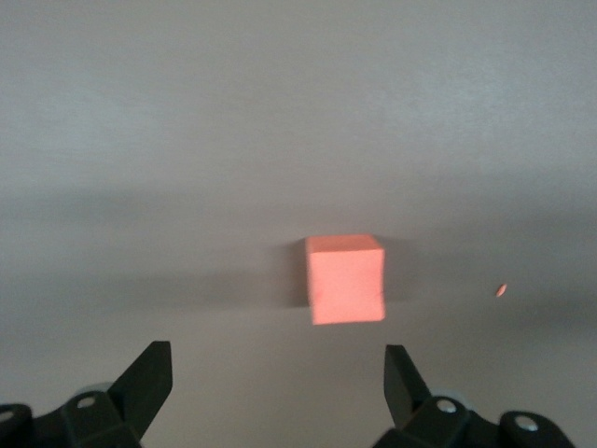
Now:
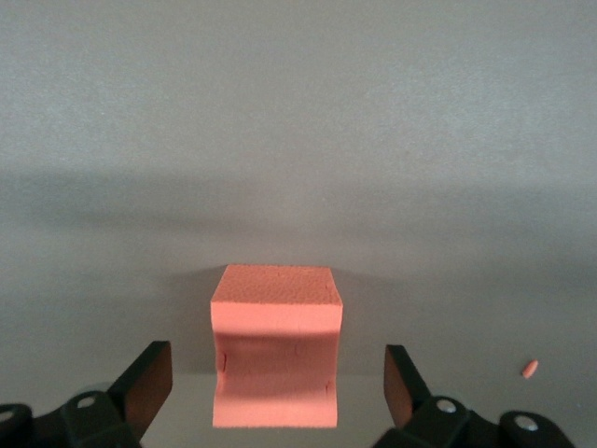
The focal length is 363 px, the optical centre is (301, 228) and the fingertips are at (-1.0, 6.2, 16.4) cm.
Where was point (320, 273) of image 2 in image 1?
[365, 237]
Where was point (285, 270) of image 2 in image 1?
[343, 237]
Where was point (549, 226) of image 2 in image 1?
[508, 197]
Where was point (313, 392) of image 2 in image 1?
[368, 301]
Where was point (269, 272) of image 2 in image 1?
[333, 239]
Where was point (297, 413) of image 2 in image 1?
[360, 314]
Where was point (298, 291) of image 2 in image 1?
[354, 246]
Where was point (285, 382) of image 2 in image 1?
[352, 296]
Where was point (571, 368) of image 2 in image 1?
[528, 288]
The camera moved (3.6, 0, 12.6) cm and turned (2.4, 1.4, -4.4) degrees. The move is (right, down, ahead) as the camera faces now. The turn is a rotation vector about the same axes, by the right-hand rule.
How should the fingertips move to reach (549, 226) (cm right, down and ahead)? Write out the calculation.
Match in image 1: (508, 197)
Lens distortion: small
With the camera's turn undone = (508, 197) rotated by (-2.4, -1.4, 4.4) degrees = (497, 228)
Shift in x = 497 - 549 = -52 px
Pixels from centre = 497 - 301 = 196 px
Depth = (focal length × move right - pixels from centre × move ahead) / shift = (363 × 3.6 - 196 × 12.6) / (-52) = (1306.8 - 2469.6) / (-52) = -1162.8 / (-52) = 22.4 cm
Right of the camera ≈ 15.6 cm
Down from the camera ≈ -0.1 cm
From the fingertips = (right, down, depth) - fingertips = (15.6, -0.1, 22.4) - (-1.0, 6.2, 16.4) = (16.6, -6.3, 6.0) cm
Is that point where the fingertips would close? no
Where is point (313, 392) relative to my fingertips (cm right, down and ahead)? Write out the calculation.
Match in image 1: (368, 301)
Lens distortion: small
With the camera's turn undone = (368, 301) rotated by (-2.4, -1.4, 4.4) degrees = (353, 321)
Shift in y = 321 - 392 = -71 px
Pixels from centre = 321 - 228 = 93 px
Depth = (focal length × move down - pixels from centre × move ahead) / shift = (363 × 0 - 93 × 12.6) / (-71) = (0 - 1171.8) / (-71) = -1171.8 / (-71) = 16.5 cm
Right of the camera = (x - centre x) × depth / focal length = (313 - 301) × 16.5 / 363 = 0.5 cm
Down from the camera = (y - centre y) × depth / focal length = (392 - 228) × 16.5 / 363 = 7.5 cm
From the fingertips = (right, down, depth) - fingertips = (0.5, 7.5, 16.5) - (-1.0, 6.2, 16.4) = (1.5, 1.3, 0.1) cm
Is that point where the fingertips would close? maybe
